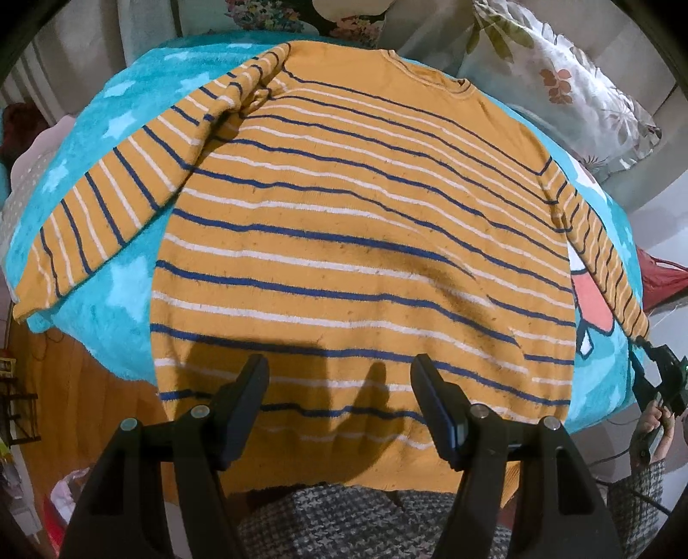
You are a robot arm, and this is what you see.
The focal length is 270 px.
The range from the camera to the spot at pixel (x=536, y=391) is 182mm.
The spot at pixel (x=336, y=81) and the spot at pixel (x=434, y=133) are 134mm apart.
The distance between the lens and the spot at pixel (x=434, y=133) is 248mm.
The estimated depth of the spot at pixel (x=362, y=201) from the camera is 193mm.
